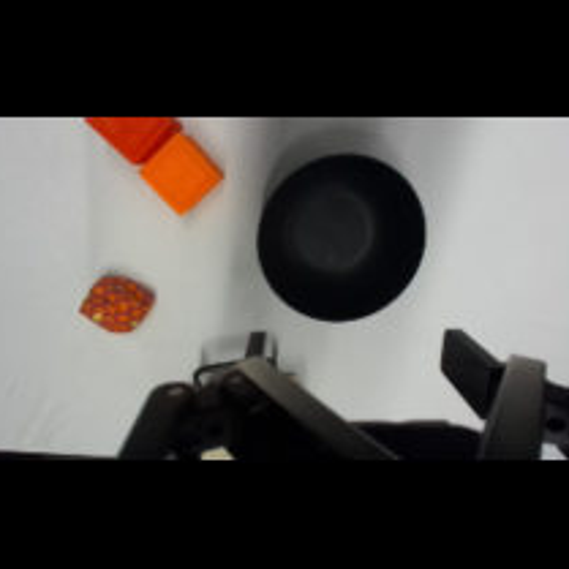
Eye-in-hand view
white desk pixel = (x=529, y=230)
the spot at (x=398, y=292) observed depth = 36.4 cm
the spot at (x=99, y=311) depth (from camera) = 35.8 cm
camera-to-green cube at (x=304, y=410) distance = Green cube not visible
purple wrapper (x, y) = Not in the image
